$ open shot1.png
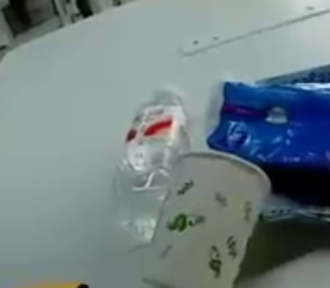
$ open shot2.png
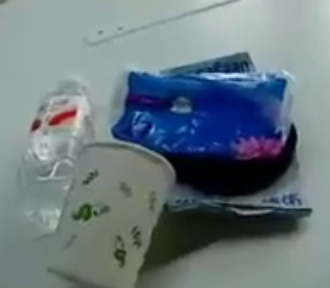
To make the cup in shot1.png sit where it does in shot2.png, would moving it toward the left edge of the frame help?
yes
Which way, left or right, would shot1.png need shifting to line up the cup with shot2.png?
left
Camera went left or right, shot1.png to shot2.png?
right
